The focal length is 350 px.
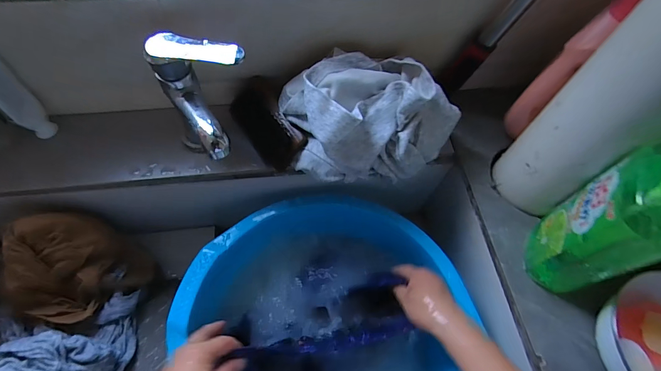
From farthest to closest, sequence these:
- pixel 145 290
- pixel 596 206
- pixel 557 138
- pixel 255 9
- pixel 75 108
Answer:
pixel 145 290
pixel 75 108
pixel 255 9
pixel 557 138
pixel 596 206

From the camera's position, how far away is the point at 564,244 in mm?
368

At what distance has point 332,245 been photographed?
0.554 metres

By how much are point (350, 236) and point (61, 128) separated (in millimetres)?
446

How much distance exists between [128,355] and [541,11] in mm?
734

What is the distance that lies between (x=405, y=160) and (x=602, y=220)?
209mm

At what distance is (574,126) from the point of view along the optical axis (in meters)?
0.374

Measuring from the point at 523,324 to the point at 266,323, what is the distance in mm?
334

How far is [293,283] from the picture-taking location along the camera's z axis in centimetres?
53.9

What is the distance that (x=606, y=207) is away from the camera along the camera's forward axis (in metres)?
0.318

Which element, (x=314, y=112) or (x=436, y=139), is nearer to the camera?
(x=314, y=112)

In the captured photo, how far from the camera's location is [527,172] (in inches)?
17.43

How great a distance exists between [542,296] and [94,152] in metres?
0.624

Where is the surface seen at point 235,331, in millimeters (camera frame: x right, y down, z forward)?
(-133, 205, 491)

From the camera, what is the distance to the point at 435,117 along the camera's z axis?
0.454m

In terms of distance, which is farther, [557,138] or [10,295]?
[10,295]

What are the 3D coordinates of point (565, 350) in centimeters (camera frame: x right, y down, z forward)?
(27.0, 18.9, 40.2)

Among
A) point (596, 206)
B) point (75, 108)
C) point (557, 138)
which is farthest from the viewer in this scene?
point (75, 108)

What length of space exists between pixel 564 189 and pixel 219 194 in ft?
1.884

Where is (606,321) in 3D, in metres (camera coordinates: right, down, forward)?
(0.287, 0.142, 0.365)

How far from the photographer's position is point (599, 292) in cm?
40.1

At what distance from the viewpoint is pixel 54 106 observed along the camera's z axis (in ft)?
1.537

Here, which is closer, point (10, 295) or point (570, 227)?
point (570, 227)
